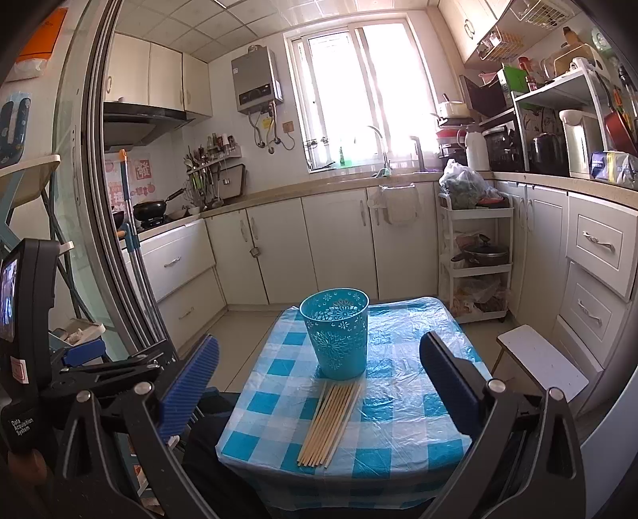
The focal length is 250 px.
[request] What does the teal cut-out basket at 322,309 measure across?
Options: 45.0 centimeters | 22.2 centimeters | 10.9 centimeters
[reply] 10.9 centimeters
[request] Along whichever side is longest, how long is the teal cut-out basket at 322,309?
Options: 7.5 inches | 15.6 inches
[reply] 7.5 inches
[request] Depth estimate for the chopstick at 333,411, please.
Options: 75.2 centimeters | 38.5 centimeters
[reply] 38.5 centimeters
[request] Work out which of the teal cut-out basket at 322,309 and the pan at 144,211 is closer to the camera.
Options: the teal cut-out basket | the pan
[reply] the teal cut-out basket
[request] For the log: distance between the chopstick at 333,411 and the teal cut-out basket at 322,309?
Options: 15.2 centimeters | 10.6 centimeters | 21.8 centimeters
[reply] 21.8 centimeters
